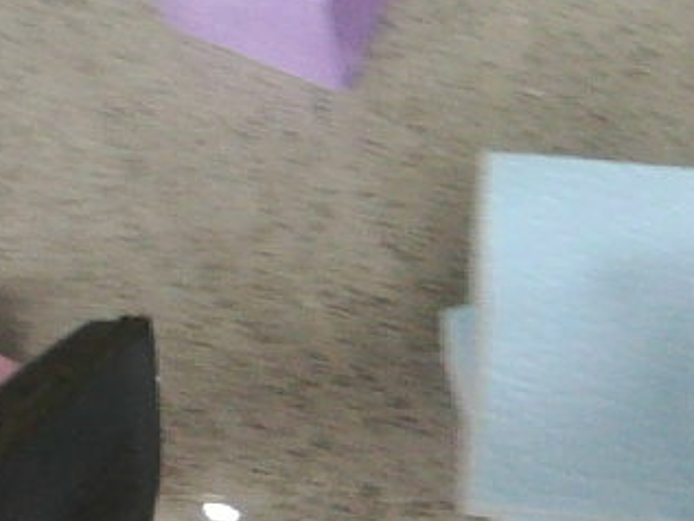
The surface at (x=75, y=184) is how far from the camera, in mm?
322 millimetres.
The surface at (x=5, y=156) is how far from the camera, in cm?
32.5 centimetres.
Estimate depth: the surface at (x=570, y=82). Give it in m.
0.319 metres.
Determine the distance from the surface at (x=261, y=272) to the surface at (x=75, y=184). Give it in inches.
2.4 inches.
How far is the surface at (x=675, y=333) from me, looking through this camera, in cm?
18.0 centimetres.
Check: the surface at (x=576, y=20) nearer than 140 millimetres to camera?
No.
